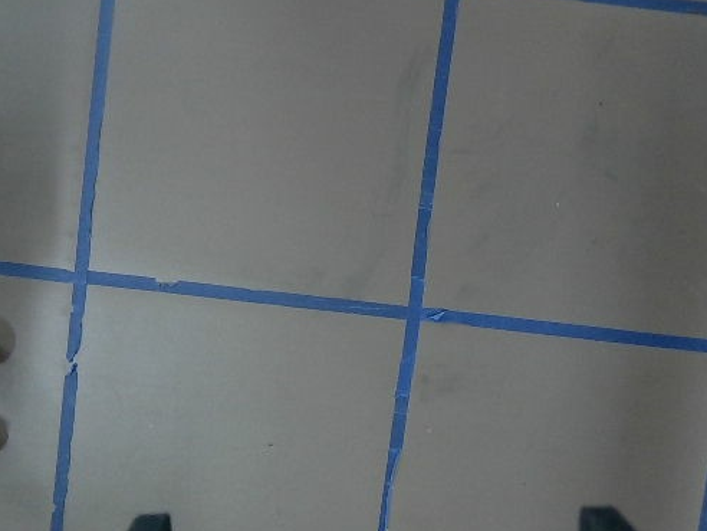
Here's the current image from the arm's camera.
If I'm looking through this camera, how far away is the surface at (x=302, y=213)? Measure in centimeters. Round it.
48 cm
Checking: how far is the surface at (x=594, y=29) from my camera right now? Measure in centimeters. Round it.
48 cm
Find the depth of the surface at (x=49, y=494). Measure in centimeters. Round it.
48 cm
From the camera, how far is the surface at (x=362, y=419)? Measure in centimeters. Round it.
49 cm
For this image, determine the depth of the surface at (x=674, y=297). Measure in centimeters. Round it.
49 cm
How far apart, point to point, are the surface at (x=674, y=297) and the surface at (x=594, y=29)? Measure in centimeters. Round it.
20 cm
